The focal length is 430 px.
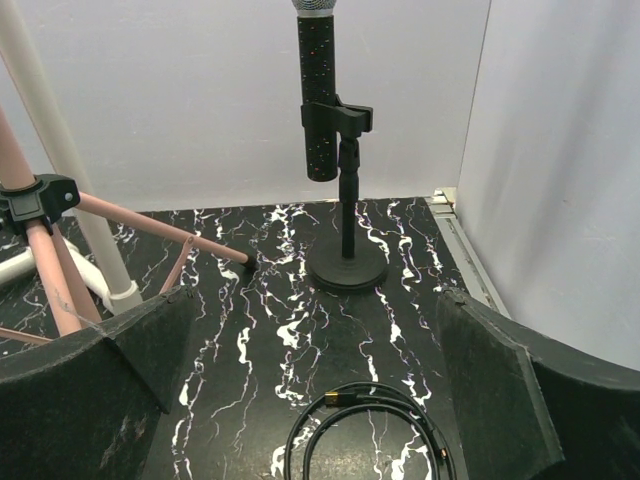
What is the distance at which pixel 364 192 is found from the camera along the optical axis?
30.44 inches

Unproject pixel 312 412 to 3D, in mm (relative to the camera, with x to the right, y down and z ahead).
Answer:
(-7, 173, 432)

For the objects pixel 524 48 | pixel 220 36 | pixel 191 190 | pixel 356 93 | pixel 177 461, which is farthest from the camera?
pixel 191 190

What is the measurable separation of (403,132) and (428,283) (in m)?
0.273

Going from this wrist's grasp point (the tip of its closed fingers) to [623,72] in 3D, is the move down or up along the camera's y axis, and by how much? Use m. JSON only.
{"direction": "up", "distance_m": 0.160}

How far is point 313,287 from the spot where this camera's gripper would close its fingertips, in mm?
432

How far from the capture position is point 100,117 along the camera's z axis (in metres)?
0.676

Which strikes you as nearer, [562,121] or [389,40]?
[562,121]

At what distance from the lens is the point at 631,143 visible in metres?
0.349

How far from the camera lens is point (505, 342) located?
0.091m

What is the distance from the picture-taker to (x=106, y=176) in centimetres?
72.8

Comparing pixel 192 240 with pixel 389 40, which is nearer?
pixel 192 240

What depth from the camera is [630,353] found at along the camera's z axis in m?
0.358

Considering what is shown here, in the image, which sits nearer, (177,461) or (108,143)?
(177,461)

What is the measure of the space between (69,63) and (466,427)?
72.0 centimetres

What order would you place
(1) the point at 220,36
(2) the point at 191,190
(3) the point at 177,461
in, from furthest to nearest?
(2) the point at 191,190 > (1) the point at 220,36 > (3) the point at 177,461

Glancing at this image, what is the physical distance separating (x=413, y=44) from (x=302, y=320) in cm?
43.3

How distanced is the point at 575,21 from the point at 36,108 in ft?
1.647

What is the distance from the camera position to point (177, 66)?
641 mm

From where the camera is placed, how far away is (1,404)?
0.064 metres

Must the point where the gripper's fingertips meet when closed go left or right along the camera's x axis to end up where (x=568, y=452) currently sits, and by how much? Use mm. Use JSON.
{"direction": "right", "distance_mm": 42}

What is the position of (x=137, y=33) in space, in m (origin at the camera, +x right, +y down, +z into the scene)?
(-0.255, -0.289, 0.615)

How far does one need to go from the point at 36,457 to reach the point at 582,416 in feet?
0.284

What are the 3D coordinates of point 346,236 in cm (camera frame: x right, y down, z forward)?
(3.6, -0.4, 57.5)

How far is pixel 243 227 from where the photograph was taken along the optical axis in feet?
2.284

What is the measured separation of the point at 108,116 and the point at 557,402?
0.739 meters

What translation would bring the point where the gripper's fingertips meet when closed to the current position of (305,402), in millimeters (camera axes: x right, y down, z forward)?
(-12, 147, 291)
